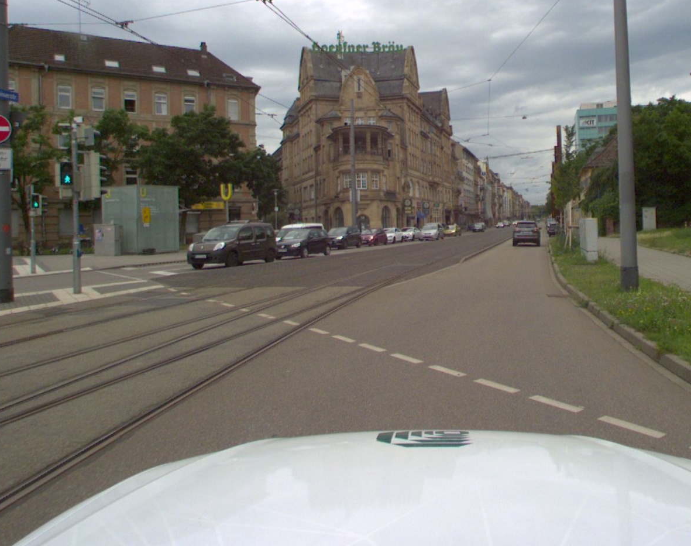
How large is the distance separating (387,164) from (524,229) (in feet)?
111

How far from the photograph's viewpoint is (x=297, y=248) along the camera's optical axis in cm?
2741

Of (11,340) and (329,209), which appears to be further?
(329,209)

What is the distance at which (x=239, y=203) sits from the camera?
57863 mm

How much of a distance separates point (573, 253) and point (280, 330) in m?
17.3

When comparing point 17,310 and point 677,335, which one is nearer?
point 677,335

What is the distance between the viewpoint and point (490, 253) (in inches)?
1106

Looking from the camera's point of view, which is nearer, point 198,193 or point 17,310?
point 17,310

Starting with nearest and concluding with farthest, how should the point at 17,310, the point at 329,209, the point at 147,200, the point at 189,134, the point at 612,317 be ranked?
the point at 612,317
the point at 17,310
the point at 147,200
the point at 189,134
the point at 329,209

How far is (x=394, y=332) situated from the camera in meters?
7.88

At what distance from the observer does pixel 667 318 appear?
22.1 feet

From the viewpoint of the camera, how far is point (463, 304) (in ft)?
34.1

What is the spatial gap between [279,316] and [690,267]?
11.9 m

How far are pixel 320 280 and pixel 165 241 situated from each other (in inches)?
938

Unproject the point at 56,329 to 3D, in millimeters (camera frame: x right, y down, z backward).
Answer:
(-4417, 818, -9561)

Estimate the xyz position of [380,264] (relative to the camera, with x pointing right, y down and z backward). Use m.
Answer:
(1.36, -0.36, -21.53)

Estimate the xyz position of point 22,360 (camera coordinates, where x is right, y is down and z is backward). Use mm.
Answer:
(-3714, 963, -7278)

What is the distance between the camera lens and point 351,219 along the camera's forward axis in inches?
2455

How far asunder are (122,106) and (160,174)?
12.3 m

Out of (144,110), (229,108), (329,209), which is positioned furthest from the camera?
(329,209)

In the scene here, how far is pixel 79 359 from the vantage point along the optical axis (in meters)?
7.26

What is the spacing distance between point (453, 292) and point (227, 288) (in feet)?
19.1

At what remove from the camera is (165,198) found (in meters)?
37.1
